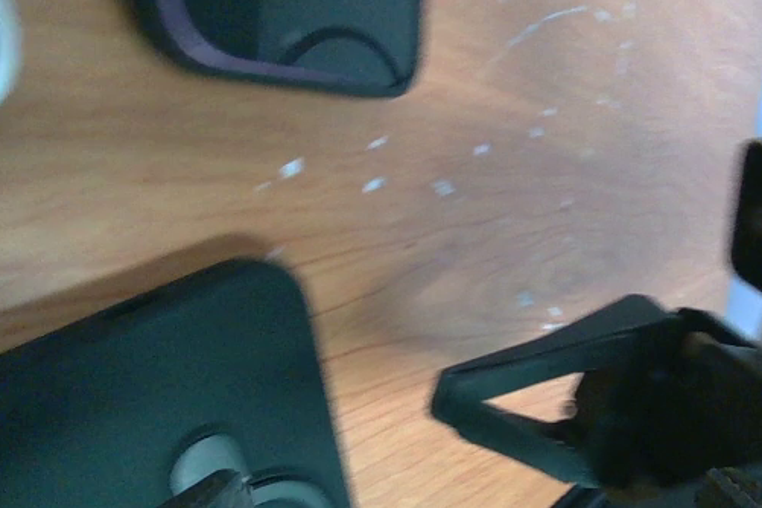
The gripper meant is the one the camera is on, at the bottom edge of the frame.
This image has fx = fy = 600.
Determine if the end effector, advanced 6.1 inches along its pointing direction, would still be short of the dark phone at pixel column 291, row 3. Reply YES or NO.
Answer: NO
How much lateral travel brings the tool tip in line with the dark phone at pixel column 291, row 3?
Answer: left 1.5 inches
How much should the hand move up or down, in its own frame, to line up with the dark phone at pixel column 291, row 3?
Answer: up 2.9 inches
